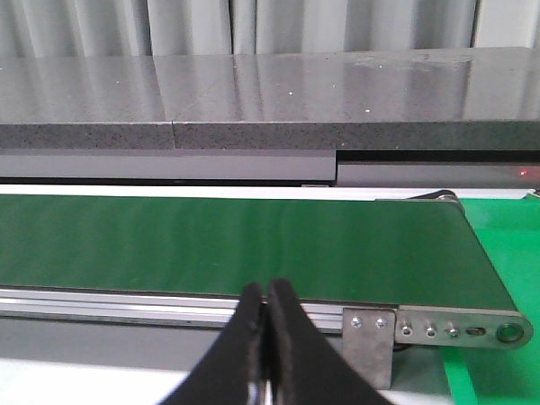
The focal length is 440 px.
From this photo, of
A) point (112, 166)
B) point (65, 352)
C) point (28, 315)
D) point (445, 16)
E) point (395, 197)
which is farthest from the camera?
point (445, 16)

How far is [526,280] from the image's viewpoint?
1.376 feet

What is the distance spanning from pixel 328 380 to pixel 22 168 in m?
0.700

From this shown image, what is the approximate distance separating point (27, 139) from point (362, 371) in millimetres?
553

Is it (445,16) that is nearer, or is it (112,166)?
(112,166)

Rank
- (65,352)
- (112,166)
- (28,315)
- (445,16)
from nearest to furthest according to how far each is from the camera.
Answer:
1. (28,315)
2. (65,352)
3. (112,166)
4. (445,16)

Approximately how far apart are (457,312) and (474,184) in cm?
37.1

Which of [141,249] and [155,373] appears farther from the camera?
[141,249]

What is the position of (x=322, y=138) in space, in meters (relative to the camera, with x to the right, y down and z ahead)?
(0.069, -0.085, 0.581)

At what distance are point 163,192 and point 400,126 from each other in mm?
330

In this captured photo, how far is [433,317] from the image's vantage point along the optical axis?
28.4 centimetres

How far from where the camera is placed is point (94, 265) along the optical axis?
34.3 cm

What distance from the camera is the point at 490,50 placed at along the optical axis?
3.358 feet

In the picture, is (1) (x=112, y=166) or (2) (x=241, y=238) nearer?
(2) (x=241, y=238)

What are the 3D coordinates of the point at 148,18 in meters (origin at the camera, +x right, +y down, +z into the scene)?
(-0.294, -0.447, 1.071)

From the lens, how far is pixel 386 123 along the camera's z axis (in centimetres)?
56.4

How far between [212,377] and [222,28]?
1105 mm

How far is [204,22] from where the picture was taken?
1.068m

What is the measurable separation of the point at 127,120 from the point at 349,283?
0.429m

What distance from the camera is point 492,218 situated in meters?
0.493

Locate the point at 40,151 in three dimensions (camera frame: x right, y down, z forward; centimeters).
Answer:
(-33.2, -7.4, 64.0)

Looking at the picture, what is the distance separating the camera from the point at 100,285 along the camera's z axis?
320 millimetres

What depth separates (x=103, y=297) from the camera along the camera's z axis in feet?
1.028
